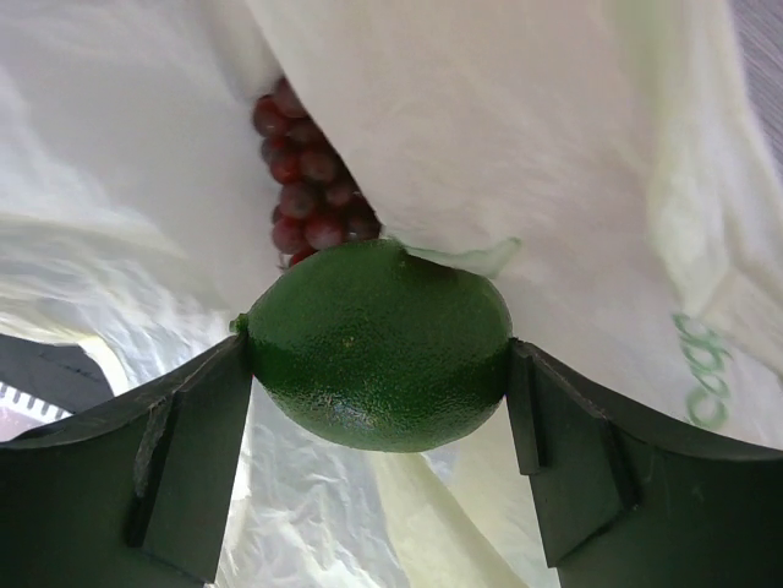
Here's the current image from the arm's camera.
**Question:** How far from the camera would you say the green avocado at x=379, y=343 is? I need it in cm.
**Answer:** Roughly 12.3 cm from the viewpoint.

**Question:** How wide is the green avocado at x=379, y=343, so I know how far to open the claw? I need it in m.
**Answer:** Looks like 0.076 m.

